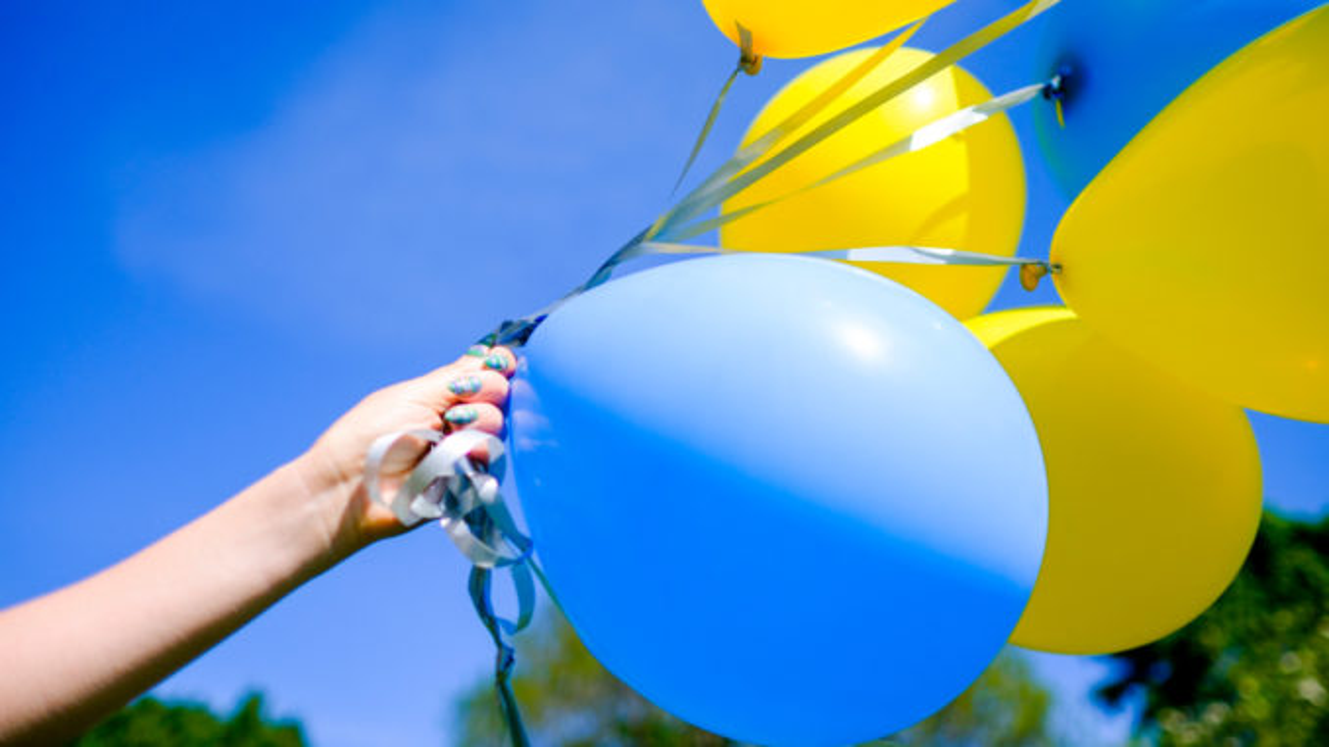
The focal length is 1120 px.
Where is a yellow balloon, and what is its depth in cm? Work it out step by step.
Pixel: (1124, 485)
Edge pixels: (1073, 312), (1167, 634)
Apparent size = sqrt((1167 - 1073)^2 + (634 - 312)^2) = 335 px
Real size ≈ 24.0 cm
Distance = focal length * real size / apparent size = 1120 * 24.0 / 335 = 80.2 cm
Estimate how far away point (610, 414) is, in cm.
64.6
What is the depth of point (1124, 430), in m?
0.791
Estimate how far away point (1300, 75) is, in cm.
66.9
